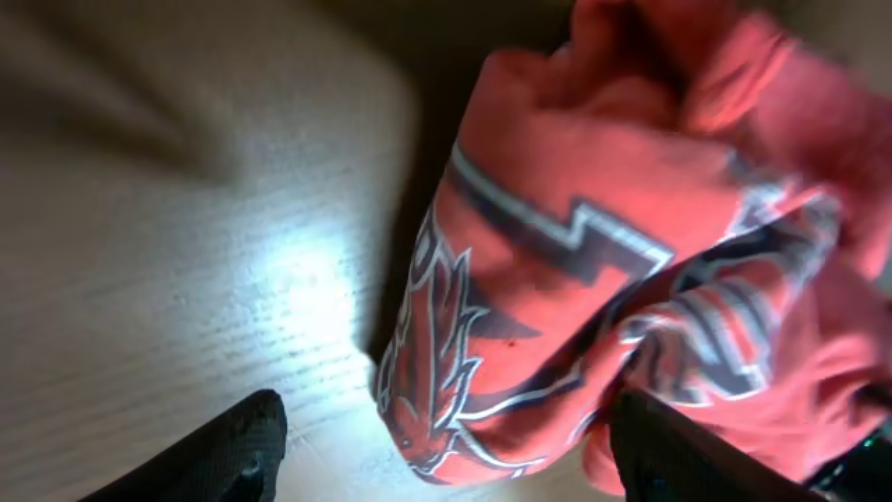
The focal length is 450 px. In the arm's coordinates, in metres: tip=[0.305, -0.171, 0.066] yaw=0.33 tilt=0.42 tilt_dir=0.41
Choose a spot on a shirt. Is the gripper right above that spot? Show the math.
Shirt: at (586, 265)
Going straight down, the gripper lands at: (358, 265)
Offset right in the picture ≈ 0.043 m
Offset up in the picture ≈ 0.020 m
Picture right, in the arm's axes = (cos(yaw), sin(yaw)) = (cos(0.33), sin(0.33)) = (0.946, 0.324)
Picture up, in the arm's axes = (-sin(yaw), cos(yaw)) = (-0.324, 0.946)
Move = offset right * picture right + offset up * picture up = 0.043 * (0.946, 0.324) + 0.020 * (-0.324, 0.946) = (0.034, 0.033) m
New position = tip + move = (0.305, -0.171) + (0.034, 0.033) = (0.339, -0.138) m
Distance to move = sqrt(0.034^2 + 0.033^2) = 0.047 m
Lined up (within 0.02 m)? 0.047 >= 0.02, so no
